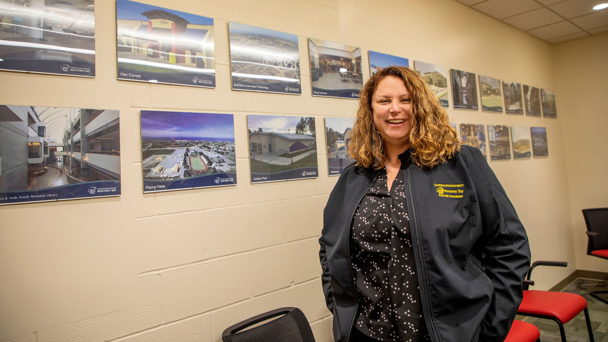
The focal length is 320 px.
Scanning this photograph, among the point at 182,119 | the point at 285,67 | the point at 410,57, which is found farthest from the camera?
the point at 410,57

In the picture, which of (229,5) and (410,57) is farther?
(410,57)

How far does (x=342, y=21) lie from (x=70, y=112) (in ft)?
5.71

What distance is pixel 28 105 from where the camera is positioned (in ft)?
4.03

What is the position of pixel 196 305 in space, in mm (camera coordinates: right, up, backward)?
(-517, -649, -1524)

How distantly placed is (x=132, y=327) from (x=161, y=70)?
117cm

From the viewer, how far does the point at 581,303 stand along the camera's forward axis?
2.21 m

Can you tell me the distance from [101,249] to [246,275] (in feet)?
2.26

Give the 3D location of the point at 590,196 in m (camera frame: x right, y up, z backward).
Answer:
(3.79, -0.34, -4.18)

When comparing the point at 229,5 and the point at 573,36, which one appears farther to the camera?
the point at 573,36

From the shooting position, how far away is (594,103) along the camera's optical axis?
4125mm

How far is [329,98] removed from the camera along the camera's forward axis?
2111 millimetres

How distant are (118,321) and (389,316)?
3.67 feet

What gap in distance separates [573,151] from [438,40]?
9.74ft

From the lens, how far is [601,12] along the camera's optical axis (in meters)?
3.45

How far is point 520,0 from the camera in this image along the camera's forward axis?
10.1 feet

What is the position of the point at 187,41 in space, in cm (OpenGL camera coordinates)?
(-58, 65, -158)

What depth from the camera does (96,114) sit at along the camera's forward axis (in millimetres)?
1346

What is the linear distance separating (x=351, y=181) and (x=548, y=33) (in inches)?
169

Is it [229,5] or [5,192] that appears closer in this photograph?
[5,192]

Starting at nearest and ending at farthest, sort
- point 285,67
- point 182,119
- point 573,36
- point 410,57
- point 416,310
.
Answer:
1. point 416,310
2. point 182,119
3. point 285,67
4. point 410,57
5. point 573,36

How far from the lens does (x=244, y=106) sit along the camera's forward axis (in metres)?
1.75

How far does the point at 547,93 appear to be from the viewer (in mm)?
4238
